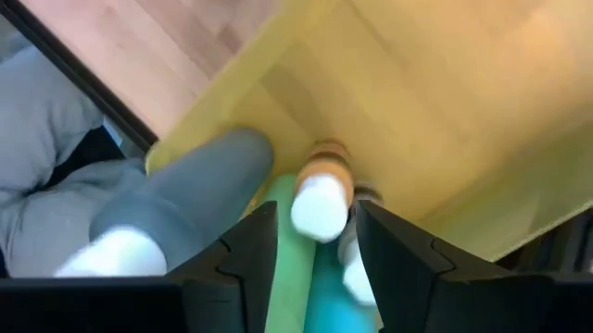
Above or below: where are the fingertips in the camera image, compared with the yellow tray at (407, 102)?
The fingertips appear below the yellow tray at (407, 102) in the camera image.

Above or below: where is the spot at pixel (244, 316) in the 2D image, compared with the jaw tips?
The spot at pixel (244, 316) appears below the jaw tips in the 2D image.

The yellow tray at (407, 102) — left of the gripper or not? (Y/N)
N

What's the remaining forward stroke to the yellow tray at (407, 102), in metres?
0.121 metres ahead.

